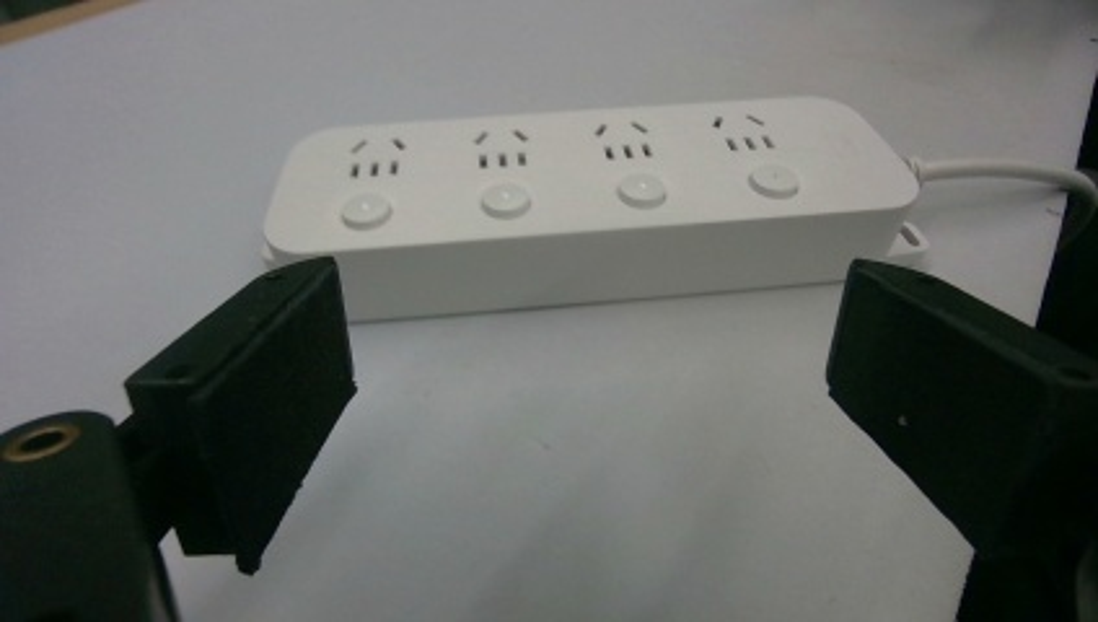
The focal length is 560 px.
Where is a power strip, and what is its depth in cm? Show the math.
Position in the image: (591, 206)
Endpoints: (266, 230), (917, 184)
Apparent size = √((917 − 266)² + (230 − 184)²) = 653 px
Physical size ≈ 20.1 cm
Depth = focal length × physical size ÷ apparent size = 560 × 20.1 ÷ 653 = 17.2 cm
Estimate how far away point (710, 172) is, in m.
0.182
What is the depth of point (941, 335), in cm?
7.3
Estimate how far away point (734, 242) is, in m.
0.172
